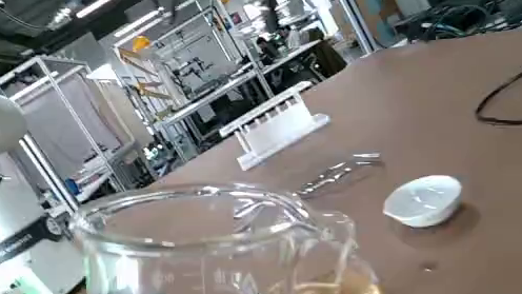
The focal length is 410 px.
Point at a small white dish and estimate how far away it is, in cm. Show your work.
Location: (426, 201)
Edges: (385, 201), (459, 201)
Apparent size = 459 - 385 = 74 px
True size ≈ 6.5 cm
Depth = focal length · true size / apparent size = 410 · 6.5 / 74 = 36.0 cm
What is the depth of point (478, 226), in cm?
33.3
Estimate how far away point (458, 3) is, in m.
1.009
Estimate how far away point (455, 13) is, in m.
0.985
